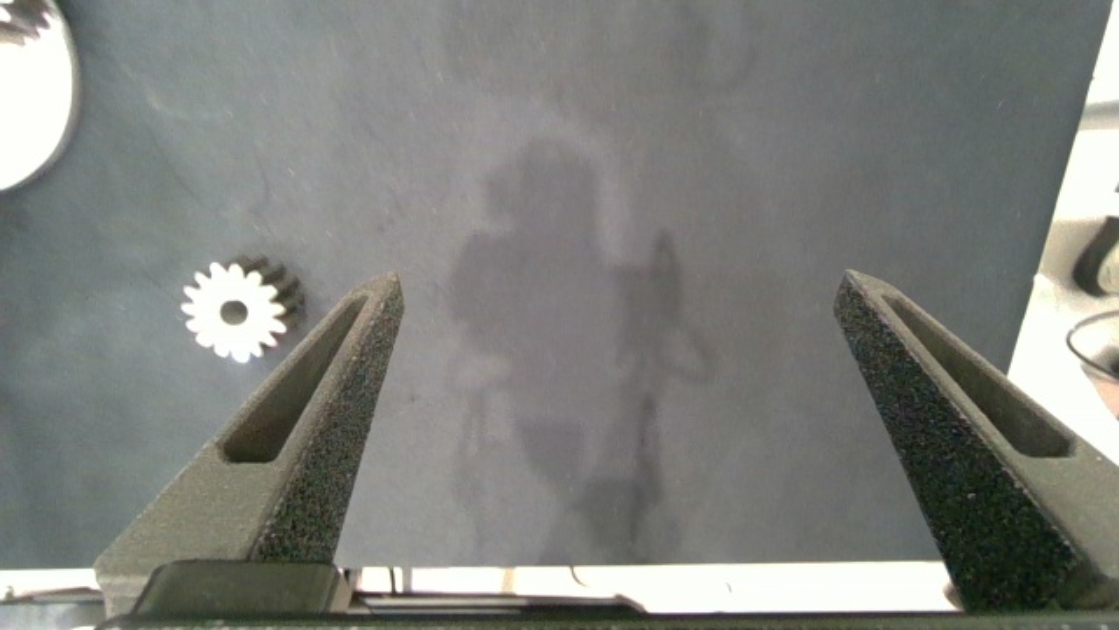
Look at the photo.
From the camera, how far is the smaller gear at 242,307? Answer: Around 29.9 centimetres
I'm about to grab the smaller gear at 242,307. How wide is it? Answer: Around 5.7 centimetres
